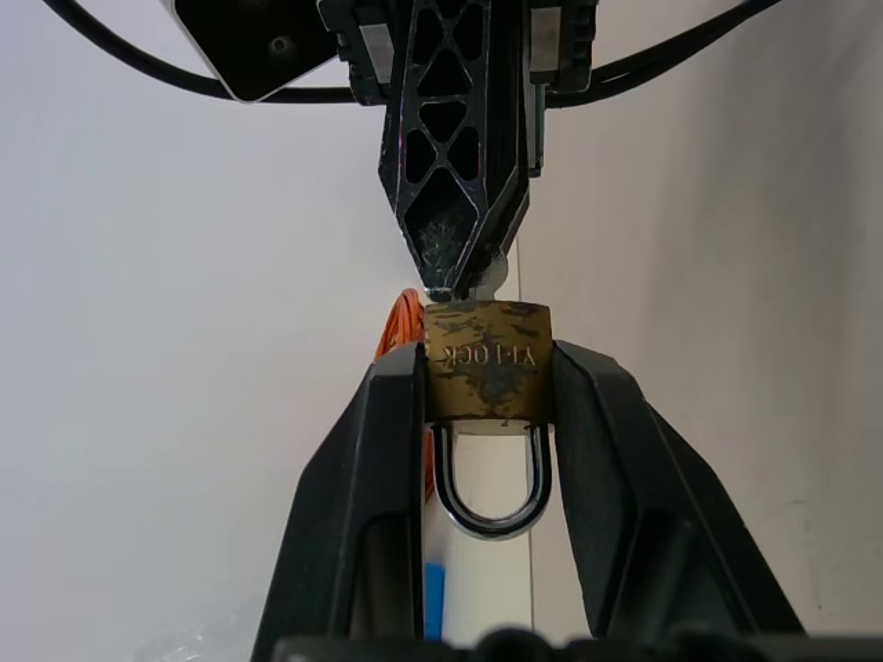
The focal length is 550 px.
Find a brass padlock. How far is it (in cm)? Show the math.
Position in the image: (490, 360)
Endpoints: (427, 360), (550, 363)
Size in the image = √((550 − 427)² + (363 − 360)²) = 123 px
True size ≈ 2.1 cm
Distance = focal length × true size ÷ size in the image = 550 × 2.1 ÷ 123 = 9.4 cm
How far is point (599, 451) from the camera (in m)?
0.07
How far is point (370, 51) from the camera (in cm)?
13.2
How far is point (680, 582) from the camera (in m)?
0.06
